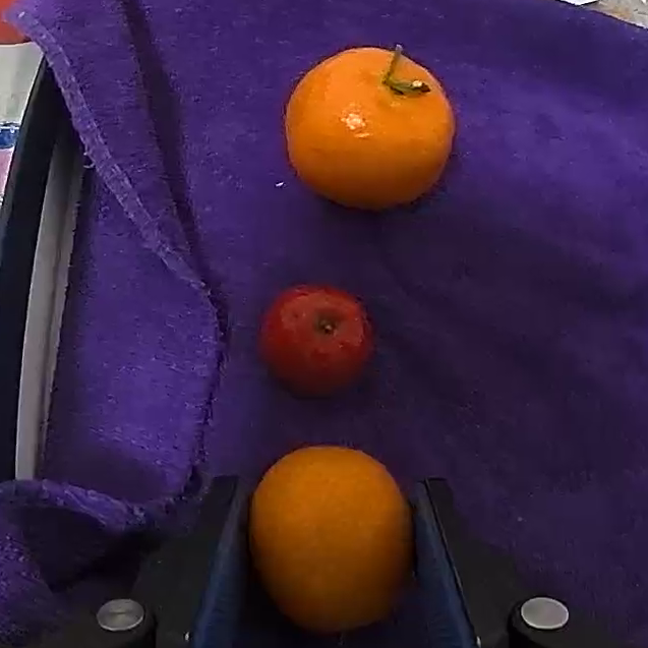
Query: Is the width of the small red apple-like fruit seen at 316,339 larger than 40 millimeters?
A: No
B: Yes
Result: A
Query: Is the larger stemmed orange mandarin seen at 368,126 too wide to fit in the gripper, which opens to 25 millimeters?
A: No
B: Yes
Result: B
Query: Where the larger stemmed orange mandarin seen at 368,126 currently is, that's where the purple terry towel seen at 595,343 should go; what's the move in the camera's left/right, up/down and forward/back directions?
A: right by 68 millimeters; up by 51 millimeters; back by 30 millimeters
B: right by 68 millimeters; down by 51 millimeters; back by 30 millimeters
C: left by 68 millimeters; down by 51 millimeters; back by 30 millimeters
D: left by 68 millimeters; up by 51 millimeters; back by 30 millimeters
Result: D
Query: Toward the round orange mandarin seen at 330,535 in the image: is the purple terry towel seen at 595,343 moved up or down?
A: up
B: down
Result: B
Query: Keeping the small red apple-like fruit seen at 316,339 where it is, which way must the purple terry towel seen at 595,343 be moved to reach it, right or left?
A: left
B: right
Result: A
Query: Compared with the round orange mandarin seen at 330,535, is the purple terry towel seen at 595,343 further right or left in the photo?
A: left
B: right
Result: B
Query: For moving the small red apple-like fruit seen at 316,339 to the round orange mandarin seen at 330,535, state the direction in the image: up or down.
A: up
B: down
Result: B
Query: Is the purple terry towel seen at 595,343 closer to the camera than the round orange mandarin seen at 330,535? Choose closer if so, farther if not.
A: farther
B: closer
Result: A
